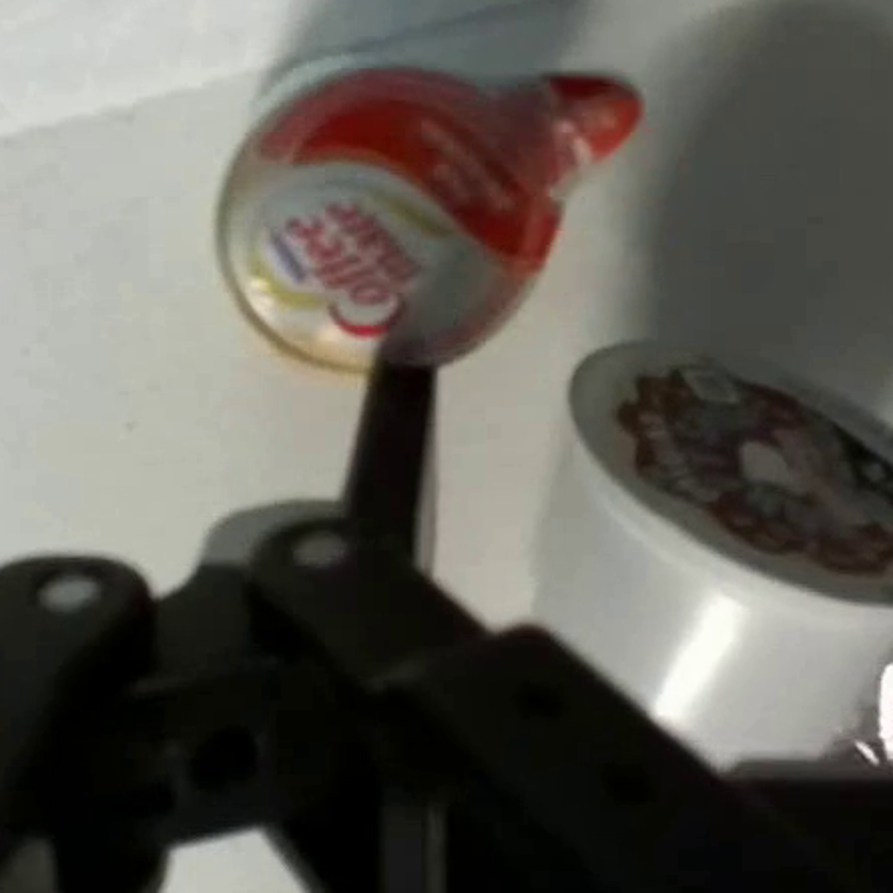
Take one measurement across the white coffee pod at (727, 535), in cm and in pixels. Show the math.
True size ~ 4.2 cm
Opposite edges: (568, 409), (885, 661)
Size in the image = sqrt((885 - 568)**2 + (661 - 409)**2) = 405 px
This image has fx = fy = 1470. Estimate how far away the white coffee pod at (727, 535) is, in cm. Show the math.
Distance = focal length * true size / size in the image = 1470 * 4.2 / 405 = 15.2 cm
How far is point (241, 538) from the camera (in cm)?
18.0
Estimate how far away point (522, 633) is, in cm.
10.0
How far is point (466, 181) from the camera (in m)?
0.150
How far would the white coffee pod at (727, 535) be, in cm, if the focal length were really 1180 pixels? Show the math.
Distance = focal length * true size / size in the image = 1180 * 4.2 / 405 = 12.2 cm
